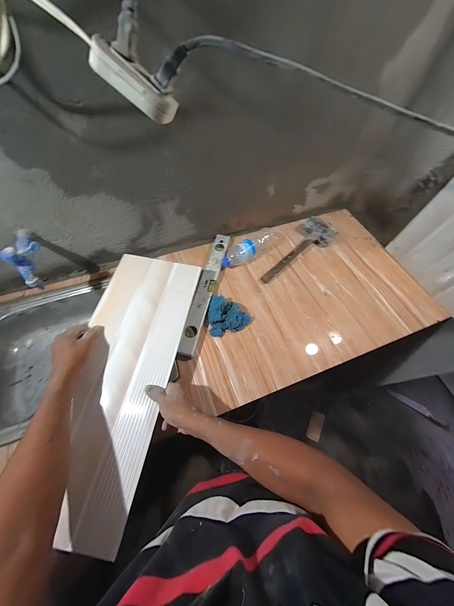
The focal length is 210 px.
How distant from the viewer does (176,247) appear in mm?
757

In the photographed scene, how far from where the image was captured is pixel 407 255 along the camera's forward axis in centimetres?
70.5

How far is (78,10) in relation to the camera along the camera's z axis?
0.292 m

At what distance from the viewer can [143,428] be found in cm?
42.1

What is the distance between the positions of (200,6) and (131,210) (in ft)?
1.319

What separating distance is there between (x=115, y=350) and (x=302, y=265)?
62.3 cm

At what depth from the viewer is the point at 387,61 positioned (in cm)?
49.6

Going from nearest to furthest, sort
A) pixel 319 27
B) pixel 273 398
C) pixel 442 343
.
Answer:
pixel 319 27, pixel 442 343, pixel 273 398

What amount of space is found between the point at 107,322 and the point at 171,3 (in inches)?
22.81

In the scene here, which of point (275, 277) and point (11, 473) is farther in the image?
point (275, 277)

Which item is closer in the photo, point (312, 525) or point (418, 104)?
point (312, 525)

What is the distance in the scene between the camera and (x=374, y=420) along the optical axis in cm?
120.8

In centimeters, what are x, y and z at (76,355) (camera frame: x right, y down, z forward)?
(-30.6, 10.7, 42.1)

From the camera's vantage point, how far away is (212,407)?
0.497 metres

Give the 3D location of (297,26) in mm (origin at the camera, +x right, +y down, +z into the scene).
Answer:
(146, -570, 427)

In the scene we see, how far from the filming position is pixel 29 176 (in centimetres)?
44.9

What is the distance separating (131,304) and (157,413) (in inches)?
10.83

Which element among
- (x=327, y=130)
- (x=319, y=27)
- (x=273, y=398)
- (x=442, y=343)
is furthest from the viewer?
(x=273, y=398)

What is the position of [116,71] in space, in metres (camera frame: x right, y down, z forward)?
(-0.107, -0.224, 0.201)

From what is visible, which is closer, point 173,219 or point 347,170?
point 173,219

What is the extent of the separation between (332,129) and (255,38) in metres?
0.274

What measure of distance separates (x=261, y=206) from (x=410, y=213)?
19.24 inches

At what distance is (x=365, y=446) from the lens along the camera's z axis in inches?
44.91
